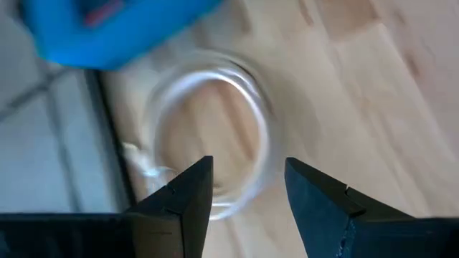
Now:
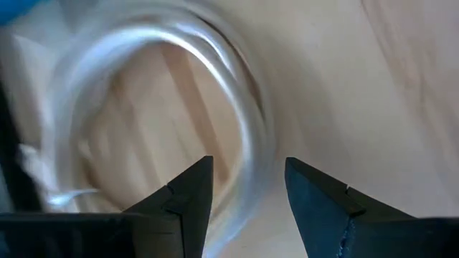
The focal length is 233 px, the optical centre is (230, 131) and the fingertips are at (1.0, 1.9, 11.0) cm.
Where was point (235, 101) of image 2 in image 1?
[258, 113]
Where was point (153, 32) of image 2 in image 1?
[209, 73]
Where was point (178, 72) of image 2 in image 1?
[226, 98]
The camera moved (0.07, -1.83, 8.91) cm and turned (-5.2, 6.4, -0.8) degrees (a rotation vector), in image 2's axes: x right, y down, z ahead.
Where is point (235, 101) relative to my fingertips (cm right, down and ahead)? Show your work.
Match in image 1: (258, 113)
Lens distortion: small
Corrected for the turn = (258, 113) rotated by (5.2, -6.4, 0.8) degrees = (232, 92)
Disparity in y = 92 − 101 = -9 px, too small to triangulate
Depth ≈ 11.4 cm
Right of the camera = (x − centre x) × depth / focal length = (235 − 230) × 11.4 / 233 = 0.2 cm
Down from the camera = (y − centre y) × depth / focal length = (101 − 131) × 11.4 / 233 = -1.5 cm
From the fingertips = (right, down, depth) − fingertips = (0.2, -1.5, 11.4) − (1.0, 1.9, 11.0) = (-0.8, -3.4, 0.4) cm
Would closing now pinch that exact spot? no
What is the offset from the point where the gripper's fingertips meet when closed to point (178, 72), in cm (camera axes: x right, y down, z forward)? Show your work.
Match in image 1: (226, 98)
Lens distortion: small
Corrected for the turn = (226, 98) rotated by (5.2, -6.4, 0.8) degrees = (200, 75)
Disparity in x = 200 − 178 = 22 px
Pixels from centre = 200 − 230 = -30 px
Depth = (focal length × move right − pixels from centre × move ahead) / disparity = (233 × 0.07 − (-30) × 8.91) / 22 = (16.31 − (-267.3)) / 22 = 283.61 / 22 = 12.9 cm
Right of the camera = (x − centre x) × depth / focal length = (178 − 230) × 12.9 / 233 = -2.9 cm
Down from the camera = (y − centre y) × depth / focal length = (72 − 131) × 12.9 / 233 = -3.3 cm
From the fingertips = (right, down, depth) − fingertips = (-2.9, -3.3, 12.9) − (1.0, 1.9, 11.0) = (-3.9, -5.2, 1.9) cm
Would closing now pinch that exact spot? no
